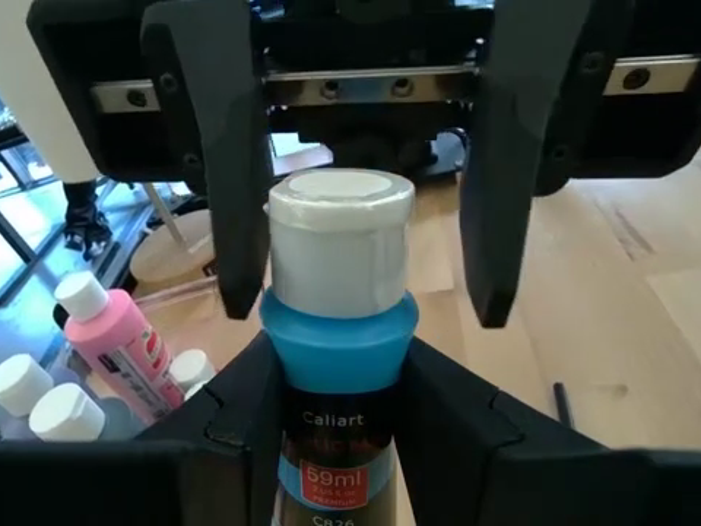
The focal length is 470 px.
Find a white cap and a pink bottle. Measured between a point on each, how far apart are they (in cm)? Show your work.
White cap: pixel (19, 382), depth ≈ 24.9 cm
Pink bottle: pixel (111, 335), depth ≈ 31.1 cm
Gap in the image plane ≈ 3.1 cm
Depth gap = 31.1 - 24.9 = 6.2 cm
Total distance = √(gap in the image plane² + depth gap²) = √(3.1² + 6.2²) = 6.9 cm
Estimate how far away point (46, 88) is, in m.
0.41
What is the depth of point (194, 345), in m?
0.48
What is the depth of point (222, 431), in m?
0.06
